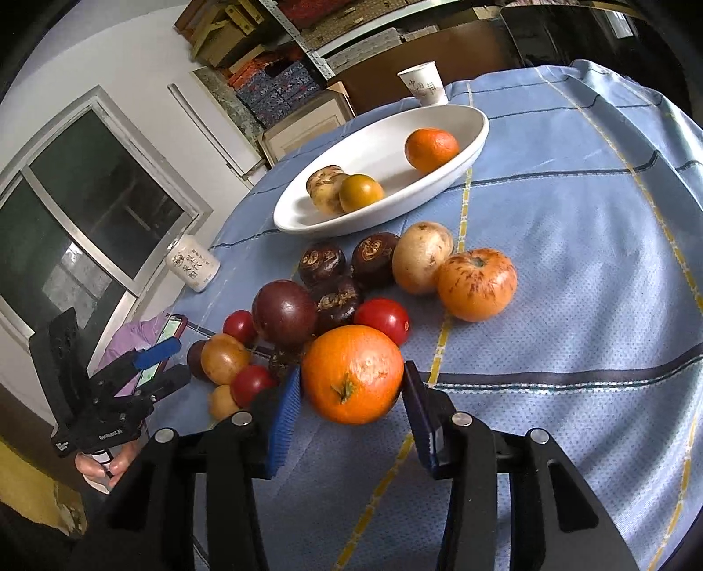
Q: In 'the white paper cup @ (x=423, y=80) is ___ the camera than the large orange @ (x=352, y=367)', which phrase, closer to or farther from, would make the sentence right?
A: Farther from.
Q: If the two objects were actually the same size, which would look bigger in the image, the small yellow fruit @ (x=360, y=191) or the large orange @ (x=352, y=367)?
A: The large orange.
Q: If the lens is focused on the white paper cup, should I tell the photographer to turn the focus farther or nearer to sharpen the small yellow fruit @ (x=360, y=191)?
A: Nearer.
